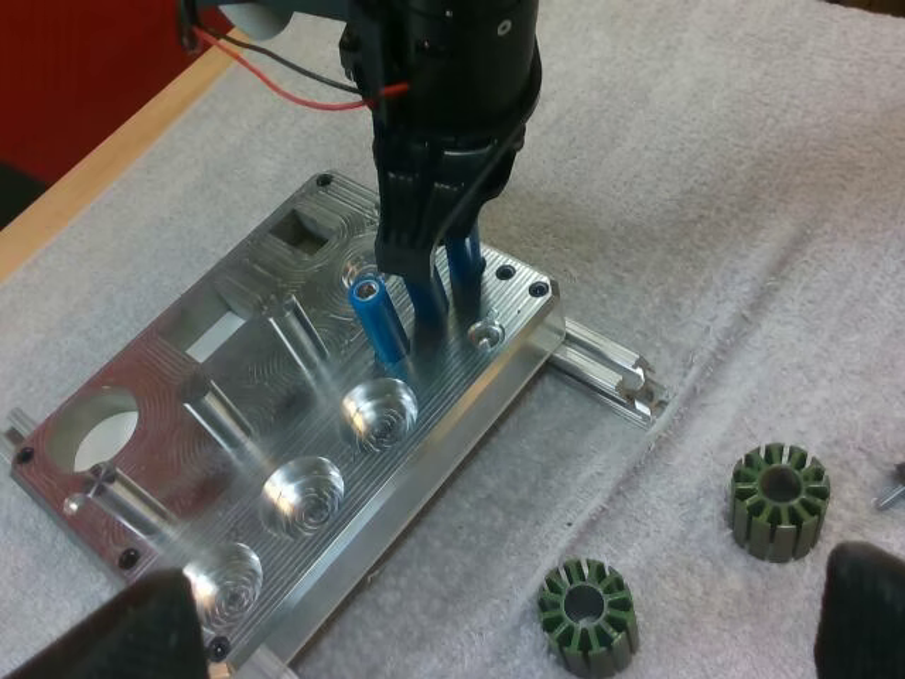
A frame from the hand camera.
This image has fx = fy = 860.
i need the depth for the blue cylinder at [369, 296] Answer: It's roughly 39.2 cm from the lens.
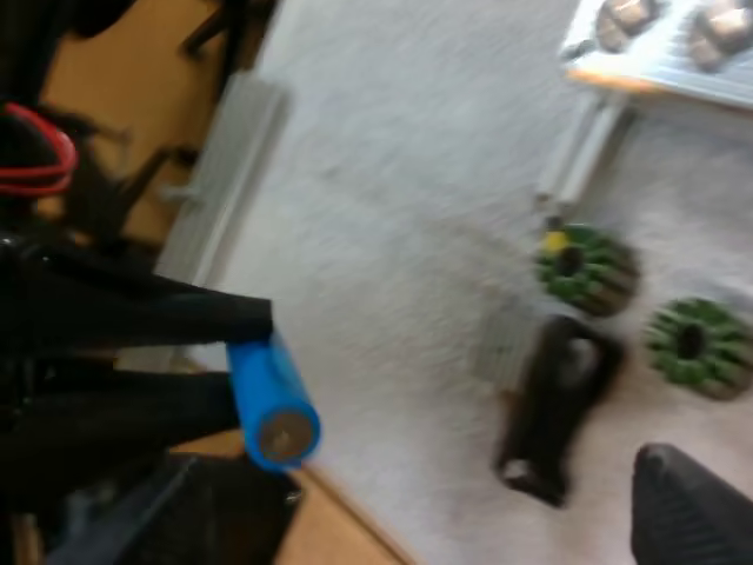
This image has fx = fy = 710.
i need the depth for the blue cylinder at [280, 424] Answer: It's roughly 16.5 cm from the lens.
